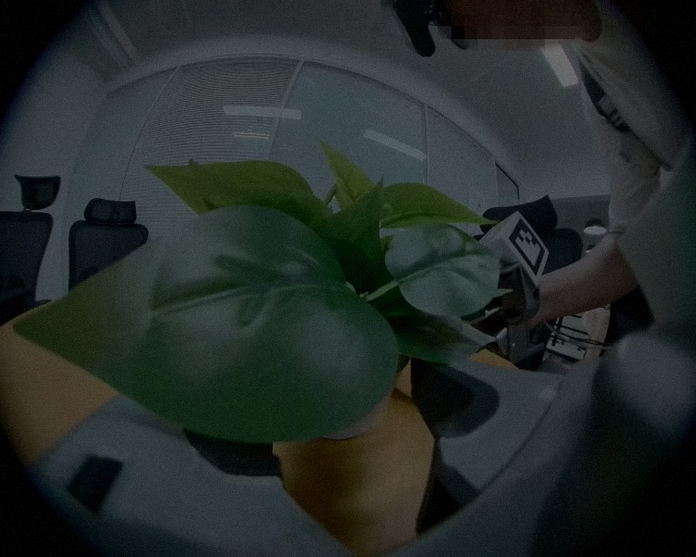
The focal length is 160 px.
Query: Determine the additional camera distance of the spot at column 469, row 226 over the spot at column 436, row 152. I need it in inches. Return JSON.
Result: {"result_in": 6.8}
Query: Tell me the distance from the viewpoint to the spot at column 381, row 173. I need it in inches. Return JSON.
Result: {"result_in": 37.9}
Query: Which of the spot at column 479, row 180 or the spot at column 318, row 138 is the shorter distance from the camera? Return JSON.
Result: {"result": "spot at column 318, row 138"}
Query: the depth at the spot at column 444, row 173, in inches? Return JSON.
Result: {"result_in": 44.2}
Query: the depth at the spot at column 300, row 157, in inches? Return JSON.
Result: {"result_in": 31.9}
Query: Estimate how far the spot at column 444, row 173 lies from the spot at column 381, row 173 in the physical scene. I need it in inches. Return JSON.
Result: {"result_in": 24.9}
